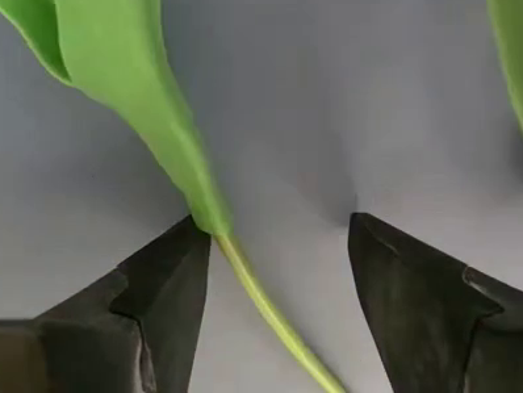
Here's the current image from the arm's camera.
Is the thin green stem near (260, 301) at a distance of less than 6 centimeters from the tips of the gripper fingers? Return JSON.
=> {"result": true}
